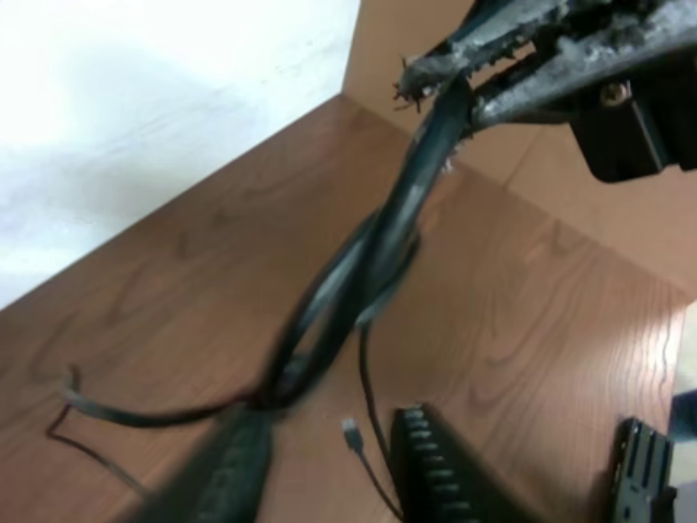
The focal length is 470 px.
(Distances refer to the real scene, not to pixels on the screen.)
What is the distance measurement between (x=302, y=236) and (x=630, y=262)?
2.079 feet

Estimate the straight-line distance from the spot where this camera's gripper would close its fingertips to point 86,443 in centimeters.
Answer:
52.1

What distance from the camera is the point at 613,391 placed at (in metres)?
0.71

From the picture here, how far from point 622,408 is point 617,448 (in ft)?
0.22

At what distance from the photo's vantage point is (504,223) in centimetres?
90.2

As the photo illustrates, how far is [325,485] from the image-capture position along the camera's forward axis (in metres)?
0.53

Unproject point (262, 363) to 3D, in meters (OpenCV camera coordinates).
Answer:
(-0.112, 0.133, 0.608)

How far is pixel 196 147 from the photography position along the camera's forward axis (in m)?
0.72

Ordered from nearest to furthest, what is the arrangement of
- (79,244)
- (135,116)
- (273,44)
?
(135,116), (79,244), (273,44)

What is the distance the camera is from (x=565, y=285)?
2.737ft

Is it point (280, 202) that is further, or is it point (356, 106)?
point (356, 106)

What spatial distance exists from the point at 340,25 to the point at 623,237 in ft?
2.17

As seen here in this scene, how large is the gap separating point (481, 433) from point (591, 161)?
547 millimetres

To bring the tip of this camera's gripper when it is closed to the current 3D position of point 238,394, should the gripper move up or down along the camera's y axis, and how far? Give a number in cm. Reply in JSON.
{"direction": "down", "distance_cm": 13.0}

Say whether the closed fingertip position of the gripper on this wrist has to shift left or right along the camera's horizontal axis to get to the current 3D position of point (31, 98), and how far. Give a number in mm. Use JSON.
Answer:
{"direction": "left", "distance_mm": 311}

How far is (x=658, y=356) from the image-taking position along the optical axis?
780 mm

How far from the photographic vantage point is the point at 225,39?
2.030 feet

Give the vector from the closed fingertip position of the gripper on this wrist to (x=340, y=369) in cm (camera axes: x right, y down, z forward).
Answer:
(-0.7, 11.0, 53.5)

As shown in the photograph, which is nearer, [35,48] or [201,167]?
[35,48]

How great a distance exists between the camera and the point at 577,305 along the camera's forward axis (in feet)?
2.65

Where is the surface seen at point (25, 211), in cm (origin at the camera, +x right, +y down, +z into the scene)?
(-36.8, -5.7, 51.9)

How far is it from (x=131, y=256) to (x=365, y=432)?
1.326 feet

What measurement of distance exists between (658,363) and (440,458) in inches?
33.84

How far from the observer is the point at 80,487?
473 millimetres

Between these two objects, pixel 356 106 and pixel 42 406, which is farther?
pixel 356 106

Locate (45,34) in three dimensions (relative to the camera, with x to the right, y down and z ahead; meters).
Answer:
(-0.287, -0.215, 0.432)

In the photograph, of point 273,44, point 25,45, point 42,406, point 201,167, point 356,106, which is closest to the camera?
point 25,45
